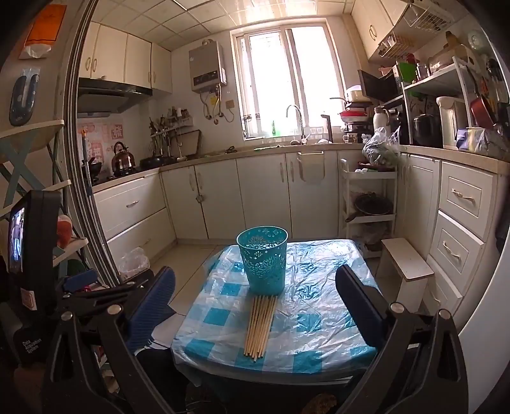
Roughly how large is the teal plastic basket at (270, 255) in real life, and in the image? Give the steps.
Real span ≈ 19.3 cm
Opposite edges: (258, 294), (263, 226)
Span in the image = sqrt((263 - 258)^2 + (294 - 226)^2) = 68 px
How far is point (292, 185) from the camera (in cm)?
140.2
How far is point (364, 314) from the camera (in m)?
0.079
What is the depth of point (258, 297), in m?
0.490
